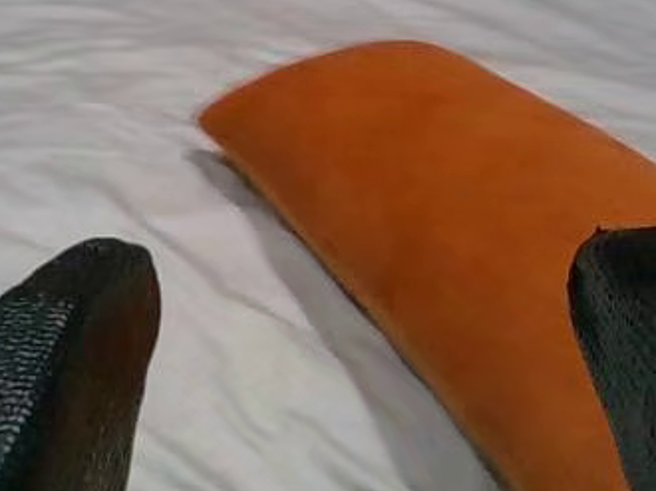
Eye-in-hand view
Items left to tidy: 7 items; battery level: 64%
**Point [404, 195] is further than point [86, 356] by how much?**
432 mm

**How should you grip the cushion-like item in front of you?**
Close your fingers on an edge and squeeze enough to hold the soft material before lifting.

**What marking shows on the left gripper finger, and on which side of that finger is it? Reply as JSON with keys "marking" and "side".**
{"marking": "rows of small pale ridges or dashes", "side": "left"}

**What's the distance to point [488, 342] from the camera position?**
416 mm

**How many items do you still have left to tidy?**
7 items

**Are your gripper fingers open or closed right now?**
Your gripper fingers are open, with a wide gap between them.

